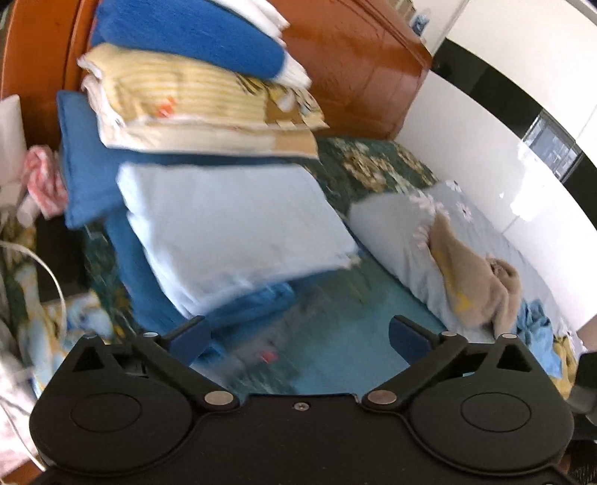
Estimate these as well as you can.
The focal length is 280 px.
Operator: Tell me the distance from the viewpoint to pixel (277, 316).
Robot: Its depth is about 0.322 m.
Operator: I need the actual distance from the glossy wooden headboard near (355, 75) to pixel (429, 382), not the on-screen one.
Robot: That's roughly 1.024 m.
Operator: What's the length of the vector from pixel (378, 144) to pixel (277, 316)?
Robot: That's roughly 1.189 m.
